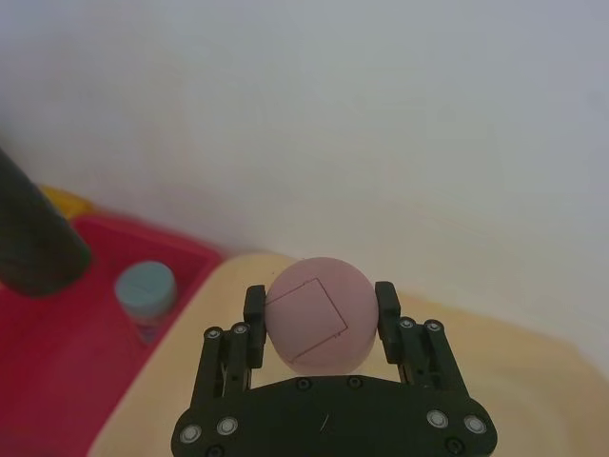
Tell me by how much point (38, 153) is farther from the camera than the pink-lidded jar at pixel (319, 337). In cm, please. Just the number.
25.5
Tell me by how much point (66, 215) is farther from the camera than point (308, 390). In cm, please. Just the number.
32.3
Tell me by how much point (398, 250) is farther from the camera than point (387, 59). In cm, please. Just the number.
9.6
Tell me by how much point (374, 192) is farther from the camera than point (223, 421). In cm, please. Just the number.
18.4
